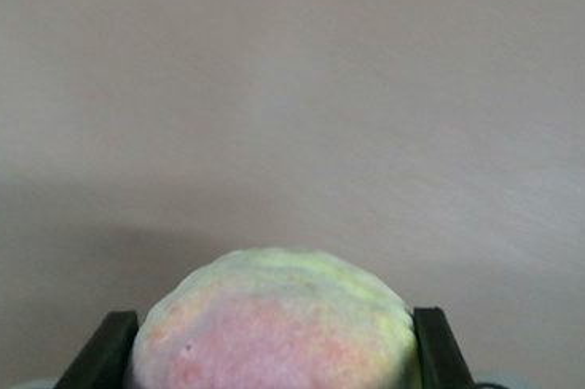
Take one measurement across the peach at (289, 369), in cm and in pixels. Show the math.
Real span ≈ 6.2 cm
Opposite edges: (128, 369), (418, 369)
Span in the image = 418 - 128 = 290 px
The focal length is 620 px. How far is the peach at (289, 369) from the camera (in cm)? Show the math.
Distance from the camera = focal length · real span / span in the image = 620 · 6.2 / 290 = 13.3 cm
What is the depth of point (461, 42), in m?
0.305
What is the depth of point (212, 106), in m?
0.291
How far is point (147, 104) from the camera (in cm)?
28.8
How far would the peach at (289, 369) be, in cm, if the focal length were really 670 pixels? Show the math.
Distance from the camera = focal length · real span / span in the image = 670 · 6.2 / 290 = 14.3 cm
